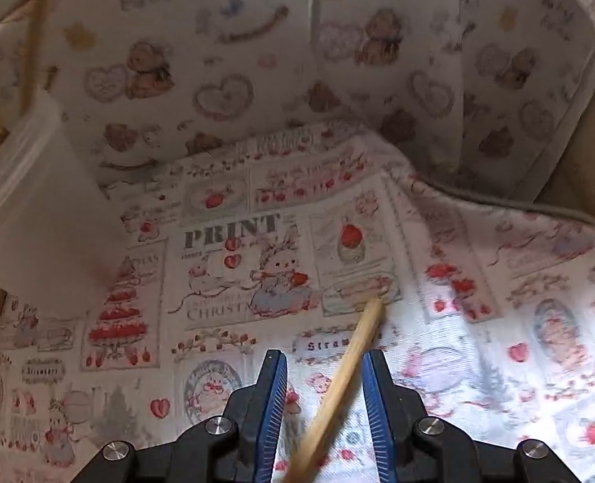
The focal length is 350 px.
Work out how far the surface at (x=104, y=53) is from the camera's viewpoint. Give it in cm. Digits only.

14.7

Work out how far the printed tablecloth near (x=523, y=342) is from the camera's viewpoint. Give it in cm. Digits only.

13.1

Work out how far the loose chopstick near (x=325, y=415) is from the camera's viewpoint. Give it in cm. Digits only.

11.8

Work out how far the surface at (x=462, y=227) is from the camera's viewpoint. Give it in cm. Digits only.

15.9

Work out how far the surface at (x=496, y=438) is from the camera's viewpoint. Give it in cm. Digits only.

9.9

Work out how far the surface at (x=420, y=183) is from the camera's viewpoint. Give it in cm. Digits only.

16.6

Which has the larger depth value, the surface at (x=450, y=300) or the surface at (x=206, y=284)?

surface at (x=206, y=284)

